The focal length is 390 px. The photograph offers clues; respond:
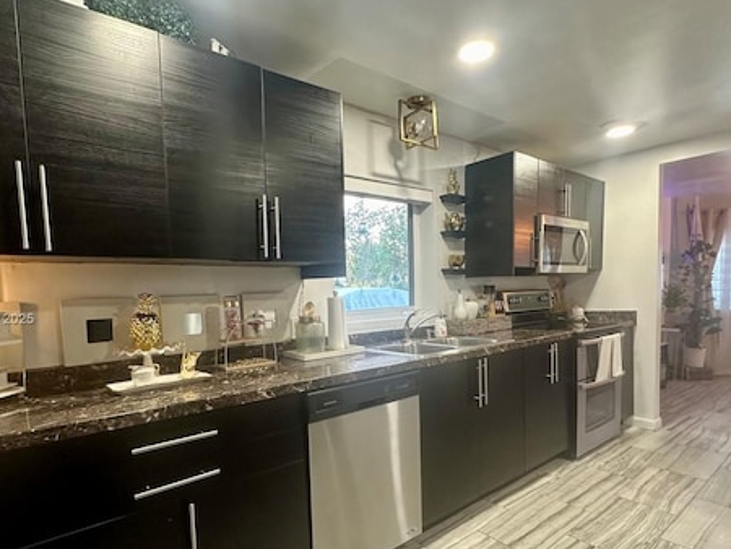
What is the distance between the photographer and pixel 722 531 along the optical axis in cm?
201

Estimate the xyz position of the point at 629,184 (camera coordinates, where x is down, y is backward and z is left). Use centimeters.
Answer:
(-77, -379, -235)

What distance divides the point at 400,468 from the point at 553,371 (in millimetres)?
1484

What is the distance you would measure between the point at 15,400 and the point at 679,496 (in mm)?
3460

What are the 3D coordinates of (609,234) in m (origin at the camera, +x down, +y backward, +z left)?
(-0.33, -3.88, -2.27)

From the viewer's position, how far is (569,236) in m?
3.44

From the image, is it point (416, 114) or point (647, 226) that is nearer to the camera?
point (416, 114)

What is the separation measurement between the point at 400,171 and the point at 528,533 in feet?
7.66

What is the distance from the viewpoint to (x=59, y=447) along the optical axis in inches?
38.7

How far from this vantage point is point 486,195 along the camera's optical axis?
10.2ft

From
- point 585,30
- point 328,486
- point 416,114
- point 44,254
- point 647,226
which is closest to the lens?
point 44,254

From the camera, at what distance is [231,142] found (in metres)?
1.65

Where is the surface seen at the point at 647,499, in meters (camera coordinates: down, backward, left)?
(1.38, -2.32, -1.70)

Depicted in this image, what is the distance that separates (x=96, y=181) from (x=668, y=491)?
136 inches

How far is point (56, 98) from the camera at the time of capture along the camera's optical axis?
128cm

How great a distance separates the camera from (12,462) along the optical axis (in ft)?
3.02

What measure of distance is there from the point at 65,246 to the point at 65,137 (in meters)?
0.35

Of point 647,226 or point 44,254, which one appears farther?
point 647,226

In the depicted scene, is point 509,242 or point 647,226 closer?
point 509,242

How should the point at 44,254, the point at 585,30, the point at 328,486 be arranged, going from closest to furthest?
the point at 44,254
the point at 328,486
the point at 585,30

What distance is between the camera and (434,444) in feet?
6.38

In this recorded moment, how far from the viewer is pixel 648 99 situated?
2.69 m

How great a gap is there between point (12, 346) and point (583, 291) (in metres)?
4.38
